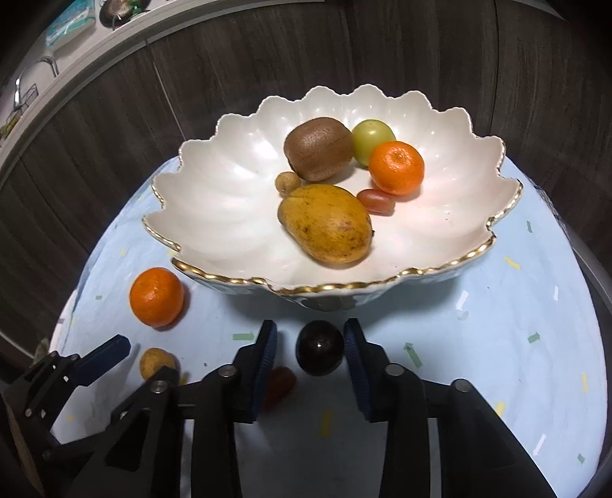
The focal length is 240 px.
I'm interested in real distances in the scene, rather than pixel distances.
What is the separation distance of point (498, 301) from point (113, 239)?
1.336ft

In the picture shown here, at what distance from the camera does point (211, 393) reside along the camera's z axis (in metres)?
0.06

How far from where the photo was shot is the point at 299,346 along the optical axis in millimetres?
116

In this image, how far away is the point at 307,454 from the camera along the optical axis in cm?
9.3

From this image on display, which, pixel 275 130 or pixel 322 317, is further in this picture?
pixel 275 130

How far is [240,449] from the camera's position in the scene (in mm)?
97

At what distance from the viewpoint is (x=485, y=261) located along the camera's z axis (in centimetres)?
14.0

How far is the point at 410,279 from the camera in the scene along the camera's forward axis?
87mm

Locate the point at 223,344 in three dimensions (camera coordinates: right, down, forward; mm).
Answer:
(-56, 52, 140)

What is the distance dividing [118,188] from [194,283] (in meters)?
0.45

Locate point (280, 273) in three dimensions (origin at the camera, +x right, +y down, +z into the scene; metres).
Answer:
(-0.019, 0.006, 0.151)

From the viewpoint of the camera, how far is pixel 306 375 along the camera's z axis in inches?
4.78

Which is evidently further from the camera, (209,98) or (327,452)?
(209,98)

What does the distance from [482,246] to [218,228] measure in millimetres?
178

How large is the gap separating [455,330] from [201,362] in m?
0.16

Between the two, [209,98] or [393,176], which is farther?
[209,98]

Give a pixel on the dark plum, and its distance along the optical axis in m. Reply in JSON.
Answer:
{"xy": [319, 353], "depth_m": 0.110}

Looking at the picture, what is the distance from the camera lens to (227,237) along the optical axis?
0.18m
